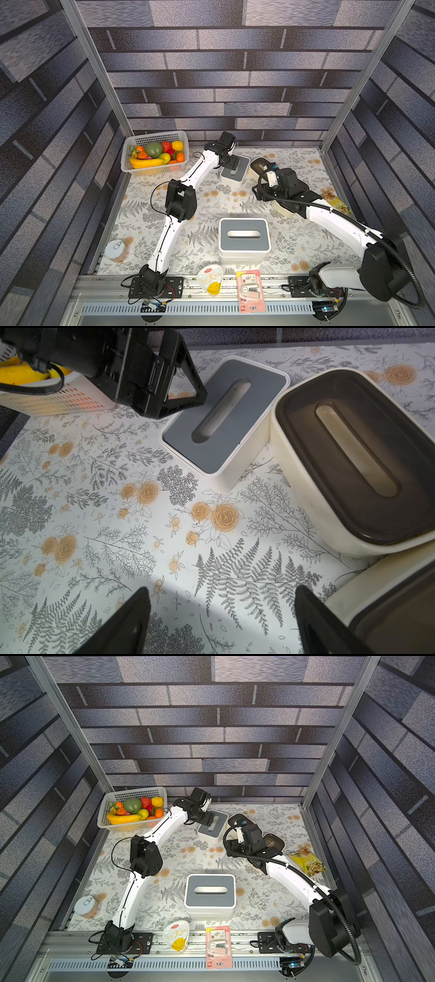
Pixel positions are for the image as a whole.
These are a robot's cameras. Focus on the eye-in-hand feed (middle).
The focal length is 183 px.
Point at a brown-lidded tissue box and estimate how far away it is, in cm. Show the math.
Position in the image: (366, 455)
Edge pixels: (315, 375), (418, 544)
Span in pixels = sqrt((418 - 315)^2 + (544 - 375)^2) = 198 px
True span: about 19.7 cm
Distance from the camera = focal length * true span / span in pixels = 183 * 19.7 / 198 = 18.2 cm
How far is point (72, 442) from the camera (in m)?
0.42
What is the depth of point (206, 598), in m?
0.24
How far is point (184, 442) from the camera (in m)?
0.26
